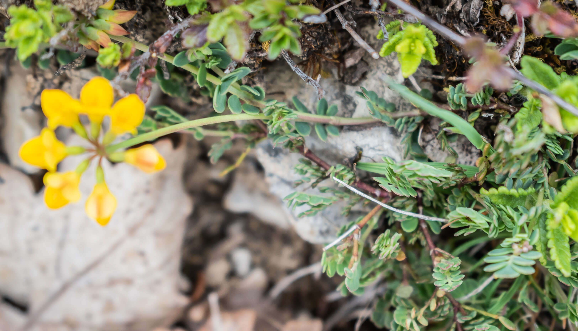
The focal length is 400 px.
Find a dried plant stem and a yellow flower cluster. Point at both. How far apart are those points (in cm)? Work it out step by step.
Dried plant stem: pixel (388, 206), depth: about 8.3 cm
Yellow flower cluster: pixel (58, 151), depth: about 6.5 cm
Difference across the image: about 5.9 cm
Depth difference = 8.3 - 6.5 = 1.8 cm
Straight-line distance = sqrt(difference across the image^2 + depth difference^2) = sqrt(5.9^2 + 1.8^2) = 6.2 cm
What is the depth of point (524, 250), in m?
0.069
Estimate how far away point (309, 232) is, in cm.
11.0
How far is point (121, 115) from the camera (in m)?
0.066
